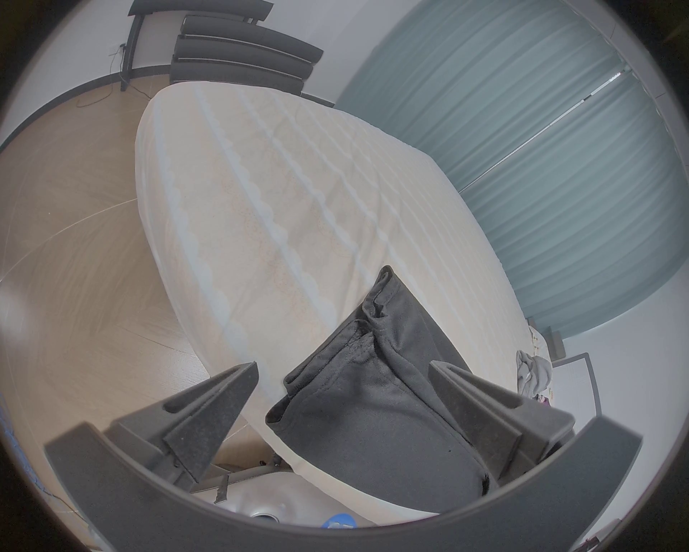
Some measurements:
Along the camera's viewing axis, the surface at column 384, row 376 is 16 cm out.
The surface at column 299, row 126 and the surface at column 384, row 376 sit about 41 cm from each other.
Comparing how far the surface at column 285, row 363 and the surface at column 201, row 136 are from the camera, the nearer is the surface at column 285, row 363.
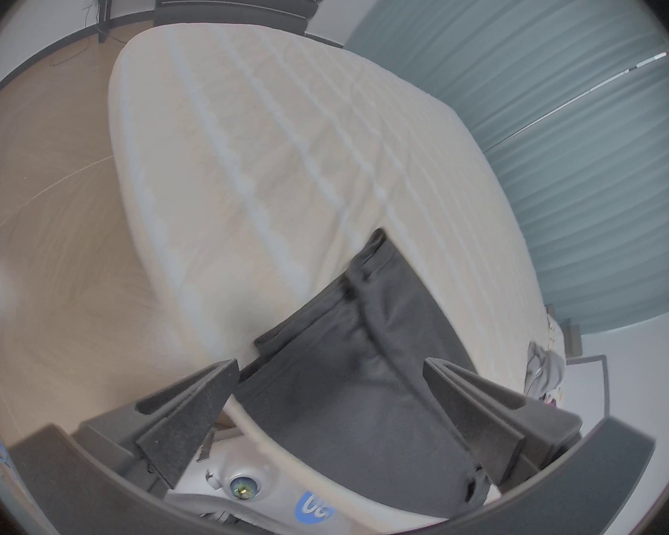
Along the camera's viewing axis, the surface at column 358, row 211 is 21 cm out.
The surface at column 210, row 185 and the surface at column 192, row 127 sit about 7 cm from each other.
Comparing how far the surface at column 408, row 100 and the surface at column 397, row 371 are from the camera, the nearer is the surface at column 397, row 371.
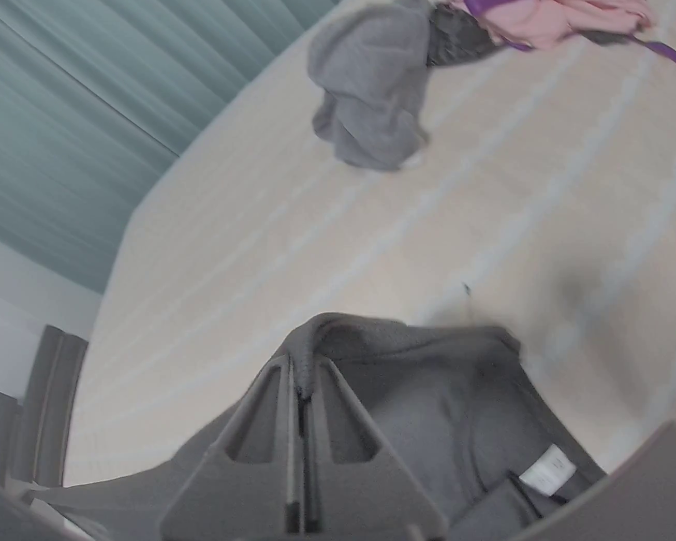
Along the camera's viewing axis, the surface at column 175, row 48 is 84 cm out.
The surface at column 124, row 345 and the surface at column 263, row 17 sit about 143 cm from each other.
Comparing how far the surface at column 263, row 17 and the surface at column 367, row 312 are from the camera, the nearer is the surface at column 367, row 312.
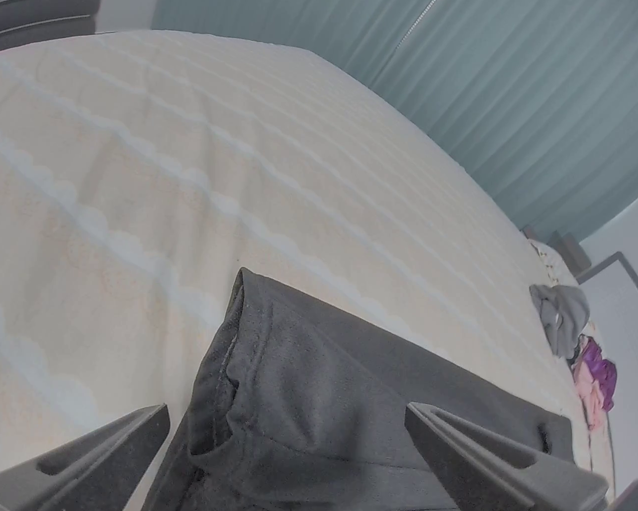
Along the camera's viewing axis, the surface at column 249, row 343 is 12 cm out.
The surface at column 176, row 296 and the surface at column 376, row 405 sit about 13 cm from each other.
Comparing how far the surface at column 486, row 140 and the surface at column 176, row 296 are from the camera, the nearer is the surface at column 176, row 296.
